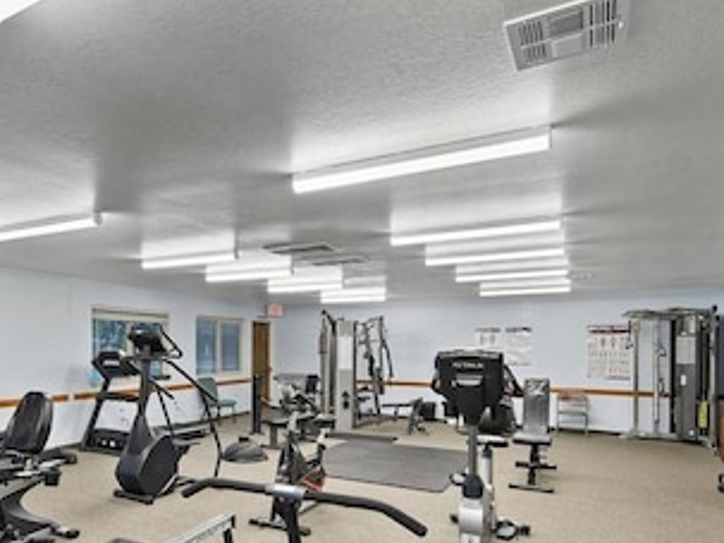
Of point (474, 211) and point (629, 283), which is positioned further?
point (629, 283)

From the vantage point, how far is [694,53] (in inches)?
95.3

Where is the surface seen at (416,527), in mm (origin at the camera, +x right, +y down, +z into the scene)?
(138, 722, 1588)

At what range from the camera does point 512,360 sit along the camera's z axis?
1160cm

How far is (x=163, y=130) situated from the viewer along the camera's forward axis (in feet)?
8.93

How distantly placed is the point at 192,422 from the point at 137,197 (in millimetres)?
7021

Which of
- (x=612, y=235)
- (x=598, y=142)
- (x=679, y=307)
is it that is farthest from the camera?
(x=679, y=307)

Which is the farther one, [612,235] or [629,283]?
[629,283]

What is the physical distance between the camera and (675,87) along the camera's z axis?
2706mm

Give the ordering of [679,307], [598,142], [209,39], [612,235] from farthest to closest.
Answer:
[679,307] → [612,235] → [598,142] → [209,39]

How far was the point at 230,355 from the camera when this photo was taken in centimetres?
1164

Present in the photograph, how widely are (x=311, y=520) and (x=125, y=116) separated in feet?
12.3

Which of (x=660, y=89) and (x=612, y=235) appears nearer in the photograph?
(x=660, y=89)

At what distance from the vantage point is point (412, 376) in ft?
40.6

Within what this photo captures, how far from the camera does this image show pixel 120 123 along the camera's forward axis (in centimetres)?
259

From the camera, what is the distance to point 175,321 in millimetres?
9814

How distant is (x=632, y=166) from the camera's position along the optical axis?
378 centimetres

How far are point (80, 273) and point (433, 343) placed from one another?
290 inches

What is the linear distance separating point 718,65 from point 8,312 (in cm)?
713

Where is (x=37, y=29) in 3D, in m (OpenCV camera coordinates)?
(-1.08, -0.79, 1.80)

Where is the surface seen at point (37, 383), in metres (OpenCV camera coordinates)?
(-4.41, 1.50, 6.83)

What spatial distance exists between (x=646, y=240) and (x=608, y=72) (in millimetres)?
4109

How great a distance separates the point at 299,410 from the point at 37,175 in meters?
3.02
